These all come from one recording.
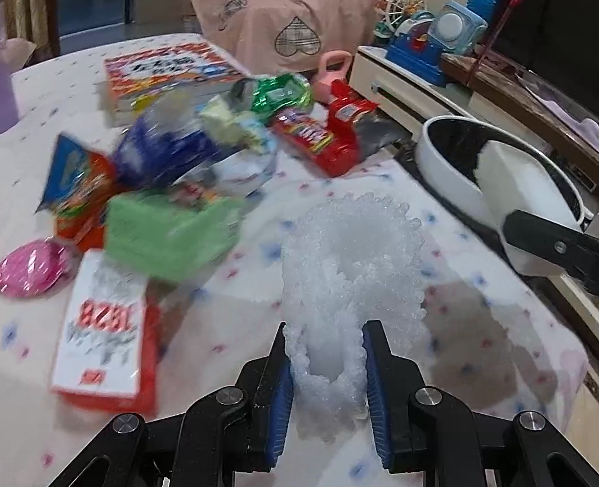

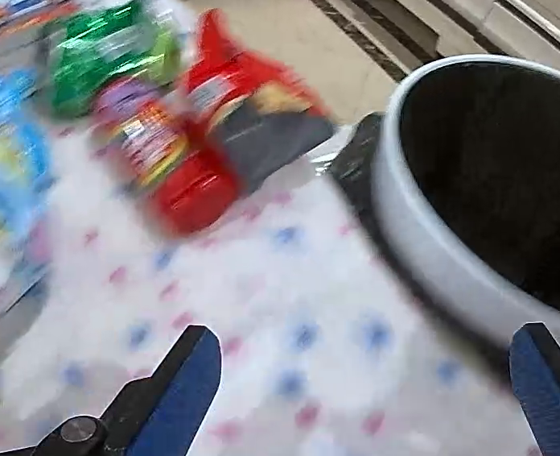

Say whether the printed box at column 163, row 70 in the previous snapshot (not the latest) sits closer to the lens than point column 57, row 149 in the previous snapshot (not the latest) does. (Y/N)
N
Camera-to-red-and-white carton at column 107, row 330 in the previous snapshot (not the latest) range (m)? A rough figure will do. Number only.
0.14
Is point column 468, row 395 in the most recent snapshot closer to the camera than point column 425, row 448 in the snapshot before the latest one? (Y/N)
N
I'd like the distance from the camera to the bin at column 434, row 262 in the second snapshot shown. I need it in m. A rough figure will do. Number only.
0.19
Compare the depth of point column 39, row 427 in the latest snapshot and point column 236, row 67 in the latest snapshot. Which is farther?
point column 236, row 67 in the latest snapshot
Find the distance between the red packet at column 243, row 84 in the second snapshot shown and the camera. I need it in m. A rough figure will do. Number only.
0.20
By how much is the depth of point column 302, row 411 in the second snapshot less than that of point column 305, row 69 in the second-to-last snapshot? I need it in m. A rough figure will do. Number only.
1.24
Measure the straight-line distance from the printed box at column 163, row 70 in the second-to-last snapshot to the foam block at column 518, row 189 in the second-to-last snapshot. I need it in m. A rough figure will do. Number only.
0.40
